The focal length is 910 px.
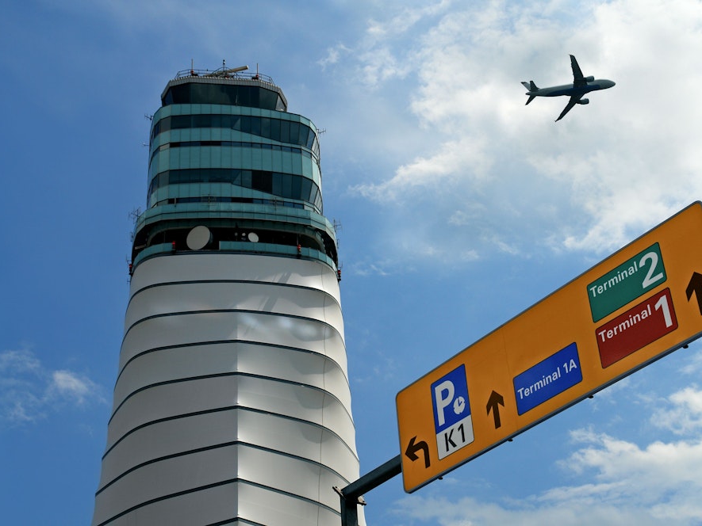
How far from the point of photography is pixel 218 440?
67.7 m

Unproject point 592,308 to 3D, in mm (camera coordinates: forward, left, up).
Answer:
(13630, -3636, -686)

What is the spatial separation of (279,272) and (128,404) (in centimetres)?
1671

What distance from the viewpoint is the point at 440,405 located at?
15452 millimetres

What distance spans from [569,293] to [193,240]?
222 ft

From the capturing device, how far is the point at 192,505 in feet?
214

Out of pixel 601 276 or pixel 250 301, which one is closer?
pixel 601 276

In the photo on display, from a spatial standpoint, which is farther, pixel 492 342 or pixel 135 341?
pixel 135 341

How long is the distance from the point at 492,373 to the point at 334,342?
62895mm

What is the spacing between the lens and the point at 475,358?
49.9 ft

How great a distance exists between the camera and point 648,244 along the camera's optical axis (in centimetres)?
1304

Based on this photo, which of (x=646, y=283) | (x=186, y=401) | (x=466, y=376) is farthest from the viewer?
(x=186, y=401)

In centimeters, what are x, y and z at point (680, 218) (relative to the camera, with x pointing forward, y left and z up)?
(1261, -459, 62)

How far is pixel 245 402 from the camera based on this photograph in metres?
69.5

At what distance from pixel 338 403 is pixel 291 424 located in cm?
559

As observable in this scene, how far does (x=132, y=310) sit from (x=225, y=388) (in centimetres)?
1317

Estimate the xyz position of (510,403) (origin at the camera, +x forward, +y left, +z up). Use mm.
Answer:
(14284, -2508, -2215)

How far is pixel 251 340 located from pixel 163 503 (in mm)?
14546

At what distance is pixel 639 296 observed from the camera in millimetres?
12913

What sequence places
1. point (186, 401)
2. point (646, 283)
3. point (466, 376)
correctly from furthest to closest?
point (186, 401) > point (466, 376) > point (646, 283)

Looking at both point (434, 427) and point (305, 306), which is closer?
point (434, 427)

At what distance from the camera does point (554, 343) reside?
14042 mm

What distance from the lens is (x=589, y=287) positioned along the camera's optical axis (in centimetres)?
1379
